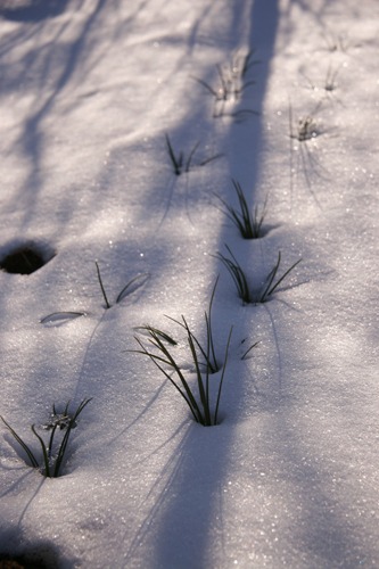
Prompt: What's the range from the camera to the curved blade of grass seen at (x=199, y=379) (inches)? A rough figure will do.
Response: The depth is 32 in.

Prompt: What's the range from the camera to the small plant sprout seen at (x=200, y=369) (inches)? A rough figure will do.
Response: The depth is 35 in.

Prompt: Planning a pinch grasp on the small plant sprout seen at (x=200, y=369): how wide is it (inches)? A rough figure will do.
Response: I'd put it at 3 in.

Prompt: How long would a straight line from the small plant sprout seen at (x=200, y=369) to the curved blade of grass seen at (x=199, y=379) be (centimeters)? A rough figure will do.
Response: I get 8 cm.

